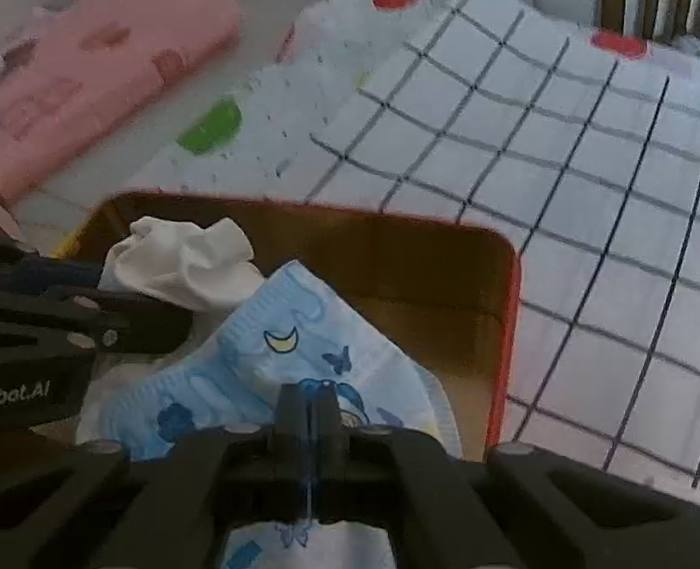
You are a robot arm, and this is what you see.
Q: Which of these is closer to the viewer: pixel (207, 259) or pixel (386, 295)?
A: pixel (207, 259)
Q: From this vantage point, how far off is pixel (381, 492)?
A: about 9.5 centimeters
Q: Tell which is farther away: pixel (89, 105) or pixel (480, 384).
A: pixel (89, 105)
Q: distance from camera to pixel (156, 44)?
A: about 45.5 centimeters
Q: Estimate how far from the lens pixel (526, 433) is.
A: about 25.1 centimeters
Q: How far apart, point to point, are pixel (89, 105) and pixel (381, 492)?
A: about 40.9 centimeters
